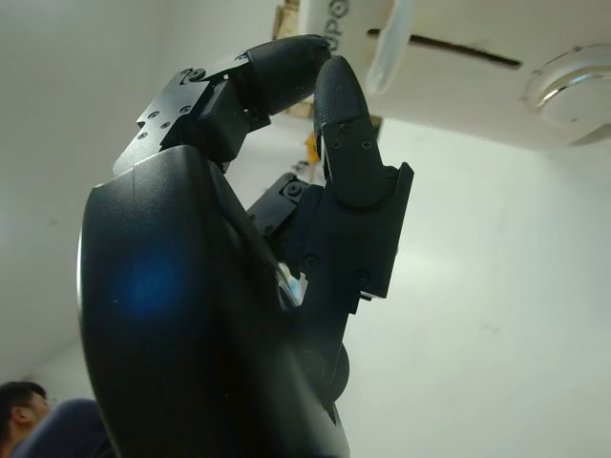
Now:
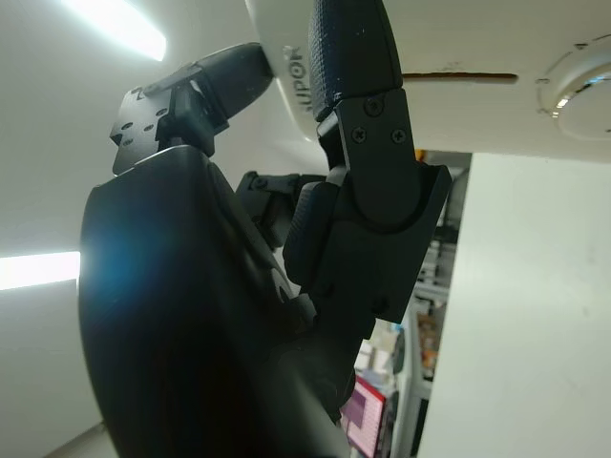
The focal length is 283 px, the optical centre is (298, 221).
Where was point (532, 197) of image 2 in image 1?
[445, 180]
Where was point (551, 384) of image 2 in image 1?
[469, 322]
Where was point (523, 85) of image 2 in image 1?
[522, 73]
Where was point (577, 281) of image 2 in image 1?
[491, 242]
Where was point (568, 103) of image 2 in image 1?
[555, 95]
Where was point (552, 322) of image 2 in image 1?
[467, 275]
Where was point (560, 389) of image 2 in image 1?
[479, 325]
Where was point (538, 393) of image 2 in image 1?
[457, 331]
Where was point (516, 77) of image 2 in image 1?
[519, 65]
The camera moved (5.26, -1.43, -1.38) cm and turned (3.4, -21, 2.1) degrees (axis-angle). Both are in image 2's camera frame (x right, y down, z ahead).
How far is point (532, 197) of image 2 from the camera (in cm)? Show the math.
Same point in image 1: (445, 180)
Lens distortion: small
Corrected for the turn = (445, 180) rotated by (-3.4, 21, -2.1) degrees = (613, 177)
Parallax in x = 613 - 532 = 81 px
Pixels from centre = 613 - 298 = 315 px
Depth = (focal length * move right - pixels from centre * move ahead) / parallax = (283 * 5.26 - 315 * (-1.38)) / 81 = (1488.58 - (-434.7)) / 81 = 1923.28 / 81 = 23.7 cm
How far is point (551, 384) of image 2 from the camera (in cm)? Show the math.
Same point in image 1: (469, 322)
Lens distortion: too large to triangulate
Depth by eye ≈ 16.5 cm
